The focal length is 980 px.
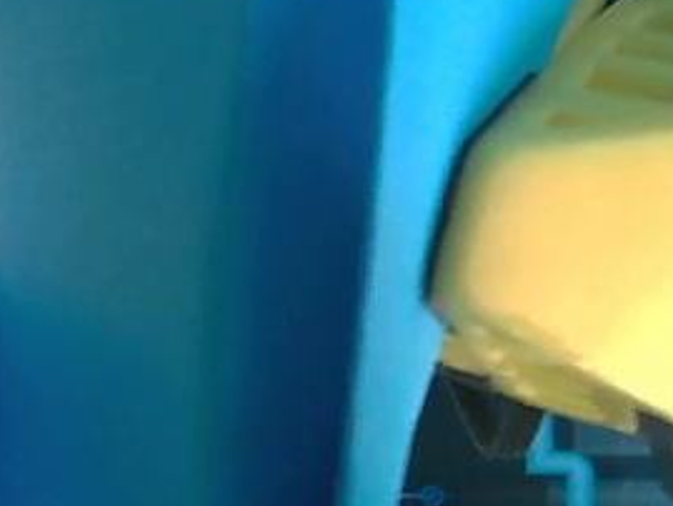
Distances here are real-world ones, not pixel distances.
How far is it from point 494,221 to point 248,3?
35 millimetres

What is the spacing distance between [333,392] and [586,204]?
3.2cm

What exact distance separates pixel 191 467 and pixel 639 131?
0.053 m

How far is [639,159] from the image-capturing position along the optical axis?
0.313 feet

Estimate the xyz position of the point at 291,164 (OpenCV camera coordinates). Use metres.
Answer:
(-0.003, -0.006, 0.071)

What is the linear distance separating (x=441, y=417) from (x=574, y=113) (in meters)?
0.637

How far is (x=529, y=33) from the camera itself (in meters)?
0.099

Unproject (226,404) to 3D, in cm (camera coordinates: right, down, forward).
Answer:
(-0.8, 1.1, 7.3)

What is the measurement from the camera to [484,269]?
9.3 centimetres

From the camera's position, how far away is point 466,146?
9.2cm

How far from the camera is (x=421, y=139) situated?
0.079 metres

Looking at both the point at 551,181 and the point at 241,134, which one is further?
the point at 551,181

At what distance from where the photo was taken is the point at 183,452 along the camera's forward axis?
0.242ft

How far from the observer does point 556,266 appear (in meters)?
0.095

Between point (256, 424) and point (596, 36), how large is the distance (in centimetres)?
6.7

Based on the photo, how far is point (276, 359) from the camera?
0.243 ft

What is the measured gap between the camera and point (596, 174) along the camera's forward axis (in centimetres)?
9.4

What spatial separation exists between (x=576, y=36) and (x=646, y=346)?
0.038m

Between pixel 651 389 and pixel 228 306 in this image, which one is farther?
pixel 651 389

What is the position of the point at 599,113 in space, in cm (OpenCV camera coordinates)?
(2.4, -1.3, 9.9)

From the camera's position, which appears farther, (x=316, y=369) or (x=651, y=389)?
(x=651, y=389)
